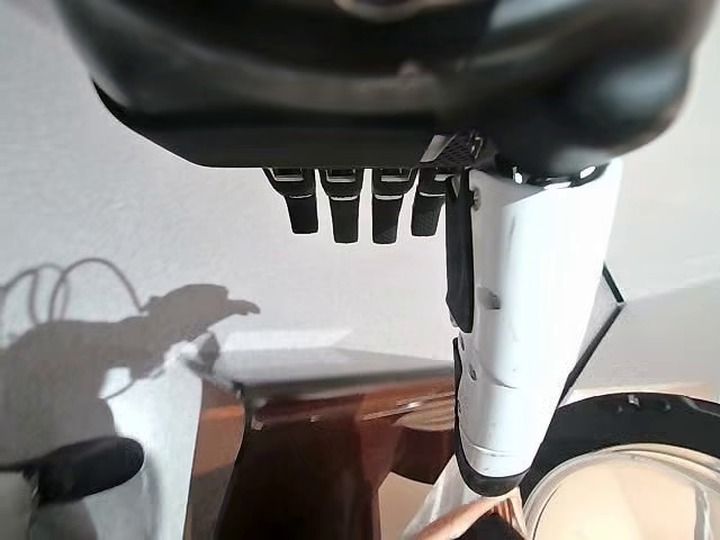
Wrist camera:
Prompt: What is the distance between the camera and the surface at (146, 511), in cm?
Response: The depth is 47.1 cm.

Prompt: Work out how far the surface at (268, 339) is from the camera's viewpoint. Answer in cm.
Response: The camera is 61.3 cm from the surface at (268, 339).

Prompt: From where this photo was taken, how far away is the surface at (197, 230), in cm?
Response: About 59.0 cm.

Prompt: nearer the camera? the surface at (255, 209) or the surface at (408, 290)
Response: the surface at (255, 209)

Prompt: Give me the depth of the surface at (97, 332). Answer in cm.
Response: Somewhere near 48.2 cm.

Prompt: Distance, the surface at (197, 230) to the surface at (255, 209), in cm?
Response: Straight line: 10.9 cm.

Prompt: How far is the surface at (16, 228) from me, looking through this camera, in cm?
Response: Approximately 46.3 cm.

